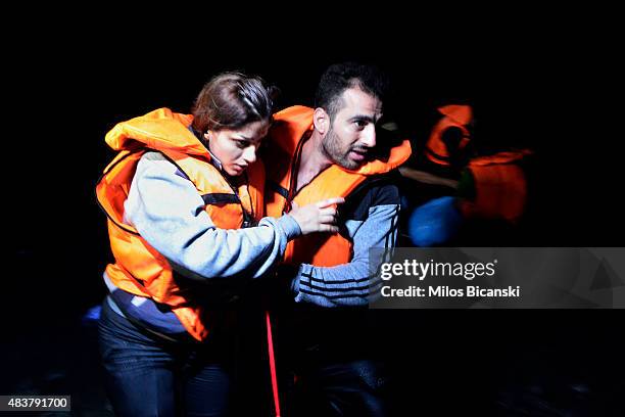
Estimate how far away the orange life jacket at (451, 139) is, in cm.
250.8
